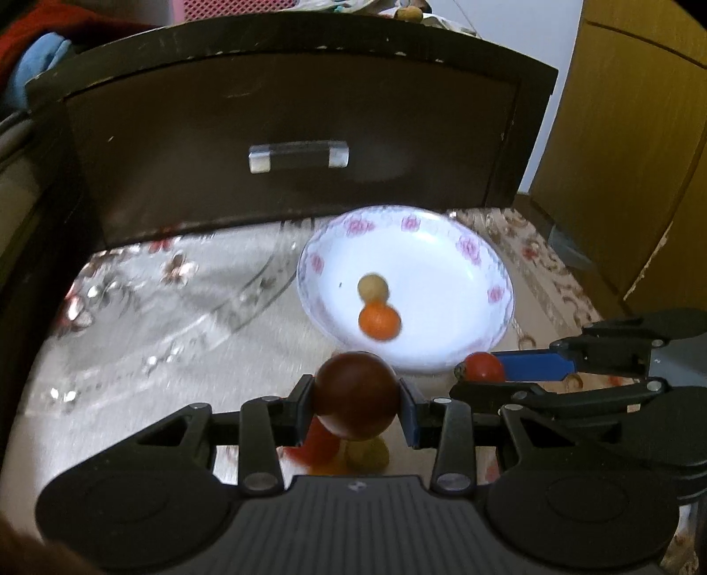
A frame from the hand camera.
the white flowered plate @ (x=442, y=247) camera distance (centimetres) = 31.6
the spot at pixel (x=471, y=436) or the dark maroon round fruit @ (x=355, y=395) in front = spot at pixel (x=471, y=436)
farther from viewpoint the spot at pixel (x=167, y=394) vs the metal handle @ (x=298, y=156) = metal handle @ (x=298, y=156)
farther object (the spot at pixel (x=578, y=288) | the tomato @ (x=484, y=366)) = spot at pixel (x=578, y=288)
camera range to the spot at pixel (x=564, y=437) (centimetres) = 6.8
